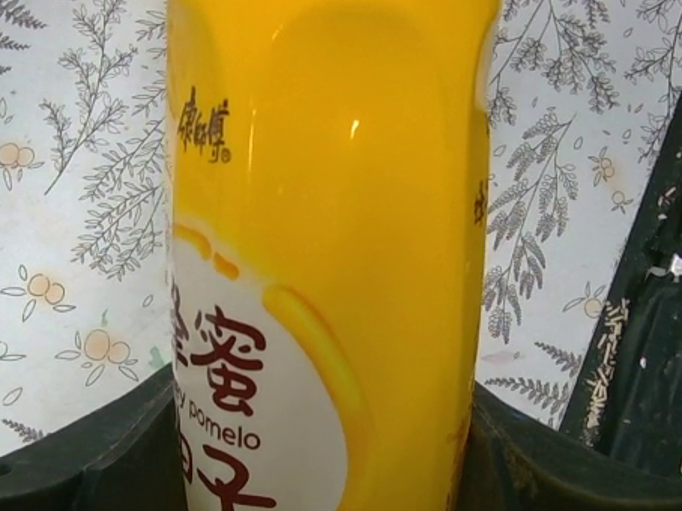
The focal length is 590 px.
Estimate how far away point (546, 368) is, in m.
0.255
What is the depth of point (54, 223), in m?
0.257
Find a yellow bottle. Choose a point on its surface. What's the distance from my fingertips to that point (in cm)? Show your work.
Where the fingertips would meet: at (319, 365), depth: about 14.9 cm
Yellow bottle: at (331, 48), depth: about 7.4 cm
Forward = object depth - fingertip depth = 7.4 - 14.9 = -7.5 cm
Right of the fingertips: about 0.2 cm
Down from the fingertips: about -4.9 cm
Straight-line distance = sqrt(forward^2 + right^2 + down^2) = sqrt((-7.5)^2 + 0.2^2 + (-4.9)^2) = 9.0 cm
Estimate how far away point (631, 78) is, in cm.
27.2
